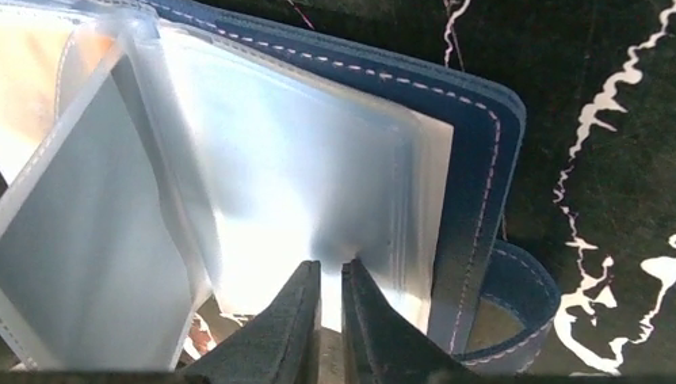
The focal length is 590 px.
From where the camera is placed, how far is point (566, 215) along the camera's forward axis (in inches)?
4.36

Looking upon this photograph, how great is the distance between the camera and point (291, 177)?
0.130 metres

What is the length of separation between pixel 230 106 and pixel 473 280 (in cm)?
6.4

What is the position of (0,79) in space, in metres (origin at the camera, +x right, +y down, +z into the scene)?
(-0.088, -0.029, 0.152)

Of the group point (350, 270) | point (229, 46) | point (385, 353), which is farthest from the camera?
point (350, 270)

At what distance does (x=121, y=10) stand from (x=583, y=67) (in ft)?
0.294

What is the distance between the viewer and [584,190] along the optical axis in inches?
4.14

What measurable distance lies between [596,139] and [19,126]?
147 mm

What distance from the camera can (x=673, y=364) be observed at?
0.127 m

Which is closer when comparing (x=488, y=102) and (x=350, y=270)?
(x=488, y=102)

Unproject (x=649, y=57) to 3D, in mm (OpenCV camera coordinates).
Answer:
(45, -19, 84)

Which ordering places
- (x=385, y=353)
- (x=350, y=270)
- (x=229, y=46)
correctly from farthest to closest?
(x=350, y=270) → (x=229, y=46) → (x=385, y=353)

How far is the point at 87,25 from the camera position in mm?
123

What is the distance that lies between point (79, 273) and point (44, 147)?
0.025 metres

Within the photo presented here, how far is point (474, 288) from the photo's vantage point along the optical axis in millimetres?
131

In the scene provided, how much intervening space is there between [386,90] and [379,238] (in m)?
0.039

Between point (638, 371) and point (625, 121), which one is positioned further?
point (638, 371)

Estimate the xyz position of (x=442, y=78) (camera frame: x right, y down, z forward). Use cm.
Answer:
(1.8, -1.9, 9.9)

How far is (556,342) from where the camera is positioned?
0.140 meters

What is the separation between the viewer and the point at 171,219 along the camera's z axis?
0.489 feet

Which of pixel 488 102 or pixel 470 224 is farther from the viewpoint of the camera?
pixel 470 224

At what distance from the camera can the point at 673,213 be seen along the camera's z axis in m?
0.100
